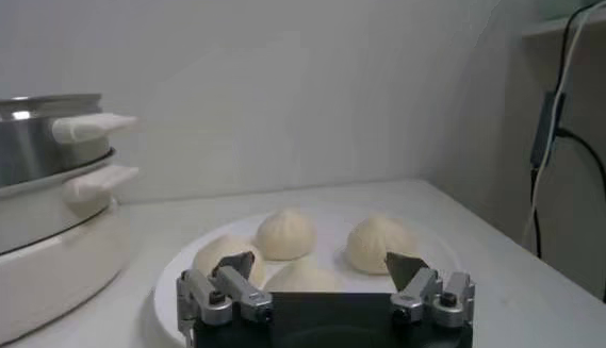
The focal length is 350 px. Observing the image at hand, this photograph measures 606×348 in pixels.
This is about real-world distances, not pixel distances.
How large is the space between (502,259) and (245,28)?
557mm

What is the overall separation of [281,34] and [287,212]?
370 millimetres

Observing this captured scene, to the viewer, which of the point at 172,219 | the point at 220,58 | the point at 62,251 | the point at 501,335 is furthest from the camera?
the point at 220,58

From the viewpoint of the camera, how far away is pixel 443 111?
70.5 cm

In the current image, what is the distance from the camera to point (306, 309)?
153 millimetres

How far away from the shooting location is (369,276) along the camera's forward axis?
1.254 ft

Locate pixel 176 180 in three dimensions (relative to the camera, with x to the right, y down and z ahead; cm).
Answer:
(-25.8, 1.3, 72.0)

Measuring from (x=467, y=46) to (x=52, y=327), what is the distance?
754mm

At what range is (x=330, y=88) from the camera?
0.688m

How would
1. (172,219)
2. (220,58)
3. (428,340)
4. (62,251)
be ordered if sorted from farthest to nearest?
(220,58) → (172,219) → (62,251) → (428,340)

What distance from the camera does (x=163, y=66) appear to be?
0.669m

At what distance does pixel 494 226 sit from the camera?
78.1 centimetres

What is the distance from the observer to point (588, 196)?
0.702 m

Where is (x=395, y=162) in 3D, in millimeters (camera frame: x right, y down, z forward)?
(190, -24, 725)

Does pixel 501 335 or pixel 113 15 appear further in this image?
pixel 113 15

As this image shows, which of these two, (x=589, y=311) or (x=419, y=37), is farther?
(x=419, y=37)

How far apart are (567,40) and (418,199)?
0.334 m

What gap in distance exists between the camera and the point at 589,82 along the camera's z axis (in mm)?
646

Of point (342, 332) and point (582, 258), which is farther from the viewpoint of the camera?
point (582, 258)

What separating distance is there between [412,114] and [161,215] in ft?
1.670

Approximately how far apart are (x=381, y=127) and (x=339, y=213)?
256mm

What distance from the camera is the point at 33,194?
1.048 feet

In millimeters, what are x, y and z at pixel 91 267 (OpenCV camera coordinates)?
(-227, 100, 375)
